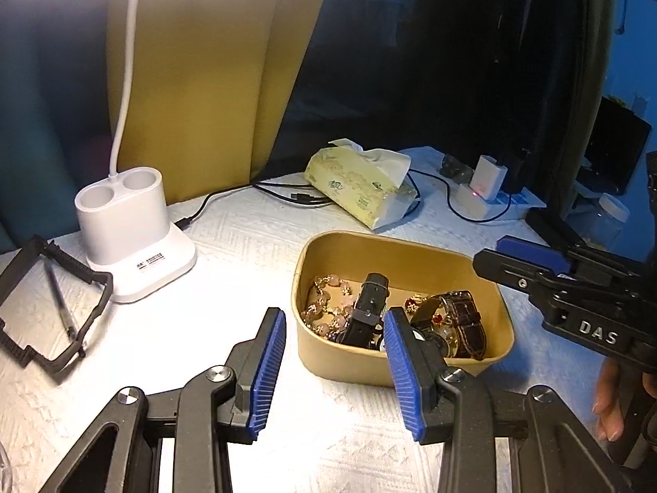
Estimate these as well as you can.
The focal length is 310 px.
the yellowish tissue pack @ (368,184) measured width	8.7 centimetres
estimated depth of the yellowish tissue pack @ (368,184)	34.5 centimetres
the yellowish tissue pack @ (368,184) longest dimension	12.4 centimetres
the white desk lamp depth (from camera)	23.8 centimetres
